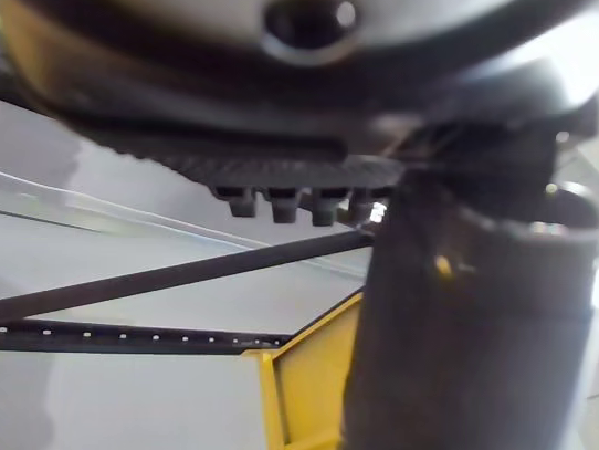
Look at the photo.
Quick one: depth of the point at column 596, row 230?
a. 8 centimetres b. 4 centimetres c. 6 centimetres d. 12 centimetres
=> b.
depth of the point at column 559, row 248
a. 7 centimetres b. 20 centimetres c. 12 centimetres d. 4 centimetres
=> d.
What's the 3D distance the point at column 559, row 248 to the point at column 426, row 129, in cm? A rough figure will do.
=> 2 centimetres
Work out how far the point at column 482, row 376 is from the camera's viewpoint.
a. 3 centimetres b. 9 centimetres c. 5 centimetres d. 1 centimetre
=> c.
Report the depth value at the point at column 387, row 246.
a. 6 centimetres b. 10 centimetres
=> a.
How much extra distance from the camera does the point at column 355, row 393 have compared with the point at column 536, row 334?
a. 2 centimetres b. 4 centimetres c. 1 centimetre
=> a.
